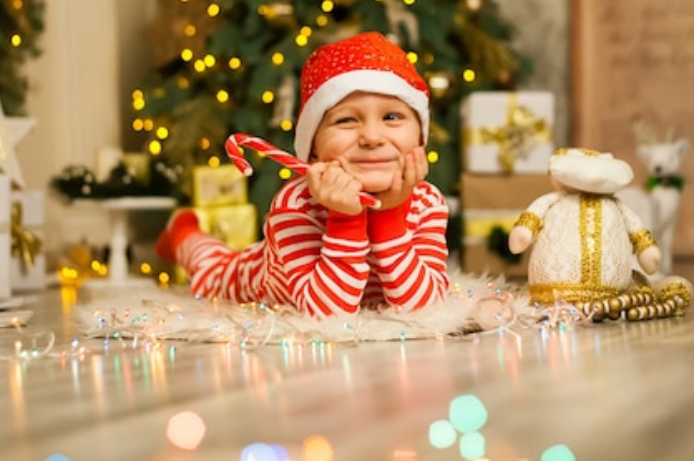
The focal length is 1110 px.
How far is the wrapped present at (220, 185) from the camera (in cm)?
349.4
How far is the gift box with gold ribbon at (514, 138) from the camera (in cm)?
363.7
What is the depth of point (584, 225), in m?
2.176
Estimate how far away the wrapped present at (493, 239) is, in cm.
355.1
